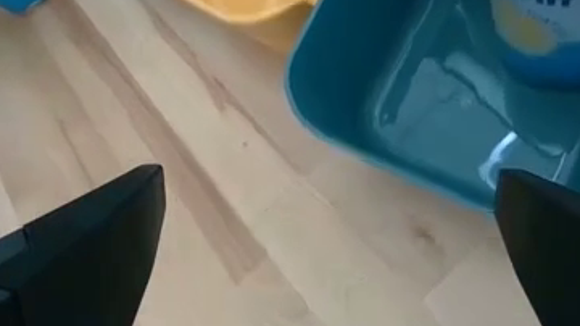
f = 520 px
<question>How much left-right adjustment before the fingers are lined up with the blue tray near (403,91), in meters? Use signs: + is right.</question>
<answer>+0.059</answer>
<question>By how much should the gripper move forward to bring its tips level with the blue tray near (403,91), in meters?</question>
<answer>0.187</answer>
